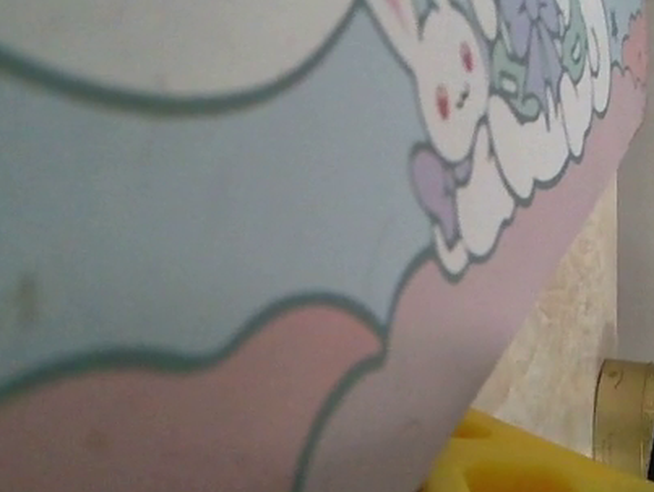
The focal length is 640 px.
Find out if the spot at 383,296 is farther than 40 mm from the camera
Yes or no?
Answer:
Yes
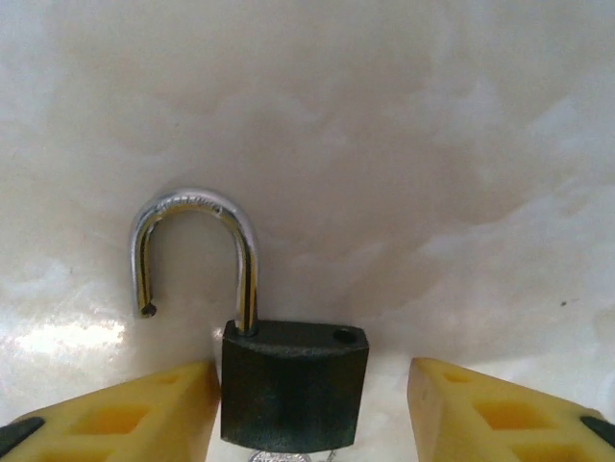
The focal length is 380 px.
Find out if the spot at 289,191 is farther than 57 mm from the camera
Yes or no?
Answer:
Yes
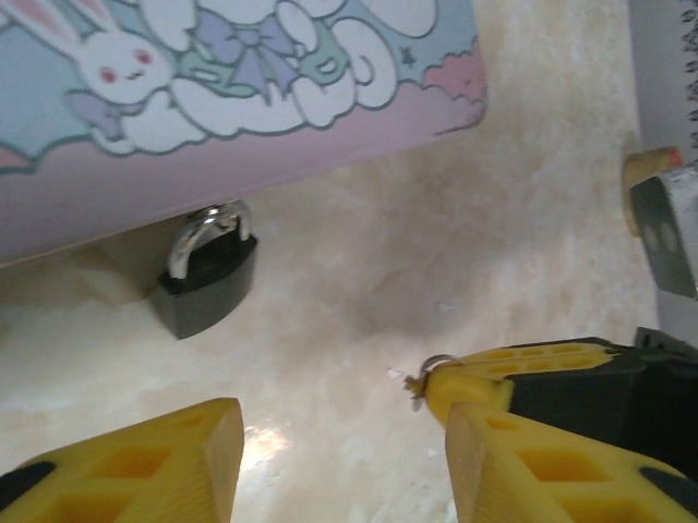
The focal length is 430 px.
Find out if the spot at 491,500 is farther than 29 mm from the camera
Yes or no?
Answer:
Yes
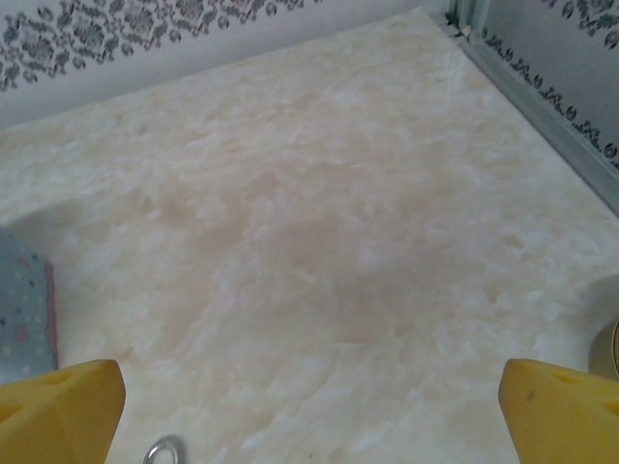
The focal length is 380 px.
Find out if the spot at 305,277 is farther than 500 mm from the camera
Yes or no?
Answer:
No
